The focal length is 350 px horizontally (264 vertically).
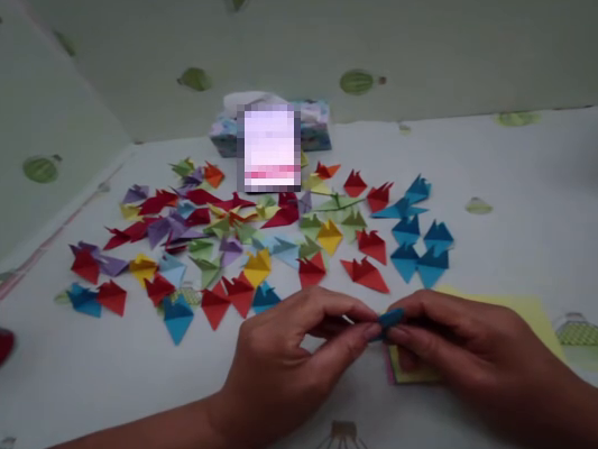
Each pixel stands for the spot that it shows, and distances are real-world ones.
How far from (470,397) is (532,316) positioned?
0.12 m

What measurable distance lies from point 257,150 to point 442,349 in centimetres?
39.8

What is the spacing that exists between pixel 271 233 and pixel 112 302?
0.622ft

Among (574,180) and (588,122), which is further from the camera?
(588,122)

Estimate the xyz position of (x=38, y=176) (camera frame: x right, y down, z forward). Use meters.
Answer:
(-0.360, -0.087, 0.481)

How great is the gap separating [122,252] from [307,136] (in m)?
0.31

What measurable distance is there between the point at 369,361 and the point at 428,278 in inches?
4.34

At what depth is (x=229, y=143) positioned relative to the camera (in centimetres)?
52.5

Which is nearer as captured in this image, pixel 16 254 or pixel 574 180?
pixel 574 180

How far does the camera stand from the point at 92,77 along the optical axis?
571mm

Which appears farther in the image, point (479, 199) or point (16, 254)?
point (16, 254)

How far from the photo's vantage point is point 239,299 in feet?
1.10

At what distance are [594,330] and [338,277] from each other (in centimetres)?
20.2

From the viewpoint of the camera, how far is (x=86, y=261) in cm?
40.3

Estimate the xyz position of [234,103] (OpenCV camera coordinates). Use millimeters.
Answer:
(-95, -233, 506)

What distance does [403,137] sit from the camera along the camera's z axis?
1.678 ft

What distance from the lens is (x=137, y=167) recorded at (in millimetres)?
585

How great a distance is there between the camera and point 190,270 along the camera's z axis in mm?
382

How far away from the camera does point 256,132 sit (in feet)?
1.63

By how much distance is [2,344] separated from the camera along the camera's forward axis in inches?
13.13

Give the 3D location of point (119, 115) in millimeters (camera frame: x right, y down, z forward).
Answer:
(-314, -252, 606)
